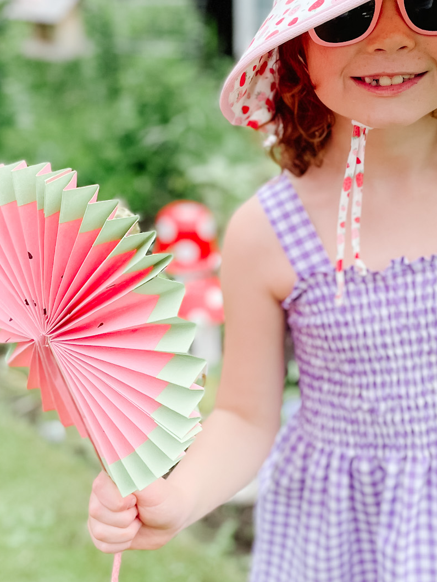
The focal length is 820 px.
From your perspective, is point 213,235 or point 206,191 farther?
point 206,191

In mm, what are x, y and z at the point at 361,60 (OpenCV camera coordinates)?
(157, -254, 883)

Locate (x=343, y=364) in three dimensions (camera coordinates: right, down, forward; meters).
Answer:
(0.17, 0.10, 1.13)

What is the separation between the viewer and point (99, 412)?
776 mm

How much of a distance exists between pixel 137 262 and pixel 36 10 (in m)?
3.97

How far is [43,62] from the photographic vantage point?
6.86 m

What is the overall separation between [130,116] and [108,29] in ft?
6.07

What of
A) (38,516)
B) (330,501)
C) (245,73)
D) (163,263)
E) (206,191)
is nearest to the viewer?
(163,263)

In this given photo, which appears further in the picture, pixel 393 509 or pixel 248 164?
pixel 248 164

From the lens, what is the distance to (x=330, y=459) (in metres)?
1.20

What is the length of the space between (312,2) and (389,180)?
1.07 ft

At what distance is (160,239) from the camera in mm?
2819

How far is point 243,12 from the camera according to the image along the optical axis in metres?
5.32

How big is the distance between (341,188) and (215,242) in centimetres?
228

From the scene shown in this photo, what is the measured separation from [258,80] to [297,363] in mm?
458

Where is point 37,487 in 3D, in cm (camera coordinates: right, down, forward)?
(-58, 63, 267)

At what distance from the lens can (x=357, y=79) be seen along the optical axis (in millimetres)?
905

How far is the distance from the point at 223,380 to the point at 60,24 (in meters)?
6.56

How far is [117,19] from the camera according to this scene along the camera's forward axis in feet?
20.8

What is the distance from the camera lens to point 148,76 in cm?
408

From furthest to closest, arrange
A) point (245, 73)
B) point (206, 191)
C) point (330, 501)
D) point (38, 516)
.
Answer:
point (206, 191) → point (38, 516) → point (330, 501) → point (245, 73)

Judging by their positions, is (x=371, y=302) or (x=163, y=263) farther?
(x=371, y=302)

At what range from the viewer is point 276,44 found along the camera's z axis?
2.66 ft
